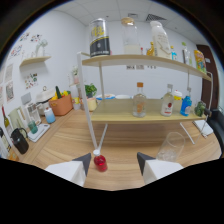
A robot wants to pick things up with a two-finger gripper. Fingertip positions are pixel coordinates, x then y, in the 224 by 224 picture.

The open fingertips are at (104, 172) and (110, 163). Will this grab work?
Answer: No

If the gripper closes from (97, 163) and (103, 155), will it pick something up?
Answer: Yes

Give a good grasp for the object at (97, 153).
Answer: [[92, 159], [104, 156]]

